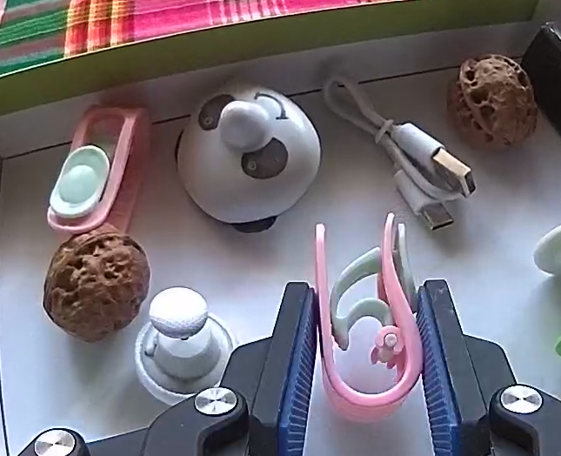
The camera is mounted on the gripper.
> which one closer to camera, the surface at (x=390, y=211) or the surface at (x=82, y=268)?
the surface at (x=82, y=268)
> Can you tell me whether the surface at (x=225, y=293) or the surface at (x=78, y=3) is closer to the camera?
the surface at (x=225, y=293)
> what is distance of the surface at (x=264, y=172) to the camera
5.7 in
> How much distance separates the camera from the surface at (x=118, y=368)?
5.3 in
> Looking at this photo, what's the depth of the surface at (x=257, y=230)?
6.0 in
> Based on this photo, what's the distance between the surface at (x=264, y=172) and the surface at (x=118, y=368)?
2.6 in
